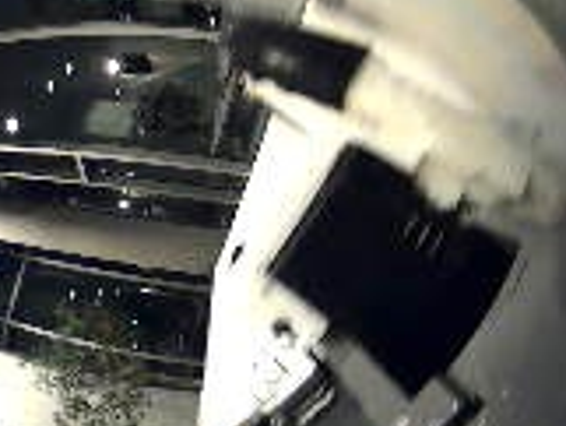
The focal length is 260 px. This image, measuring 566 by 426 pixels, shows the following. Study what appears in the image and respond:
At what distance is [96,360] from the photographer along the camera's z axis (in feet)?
5.981

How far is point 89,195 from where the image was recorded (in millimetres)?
3390

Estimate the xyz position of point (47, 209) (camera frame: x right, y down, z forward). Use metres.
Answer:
(-2.855, -0.053, 2.428)

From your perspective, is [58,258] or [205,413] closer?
[205,413]

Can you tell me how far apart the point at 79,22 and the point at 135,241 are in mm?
2421

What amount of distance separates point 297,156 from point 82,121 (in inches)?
163.00

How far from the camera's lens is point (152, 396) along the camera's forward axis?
8.504 ft

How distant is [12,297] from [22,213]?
1.730m

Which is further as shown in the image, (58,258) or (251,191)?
(58,258)

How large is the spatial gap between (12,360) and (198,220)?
11.757ft

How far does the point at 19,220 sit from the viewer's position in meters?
2.220

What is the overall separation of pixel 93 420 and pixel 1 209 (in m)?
2.927

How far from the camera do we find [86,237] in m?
2.478

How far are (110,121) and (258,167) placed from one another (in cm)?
360.8

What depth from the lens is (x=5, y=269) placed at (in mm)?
2782

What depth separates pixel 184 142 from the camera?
3732mm

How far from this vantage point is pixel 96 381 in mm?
1691

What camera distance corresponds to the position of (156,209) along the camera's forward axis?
3.884m

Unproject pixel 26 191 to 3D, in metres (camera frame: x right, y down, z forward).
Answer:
(-3.945, -0.365, 2.878)

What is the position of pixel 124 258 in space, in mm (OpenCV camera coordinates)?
(-1756, 537, 2630)
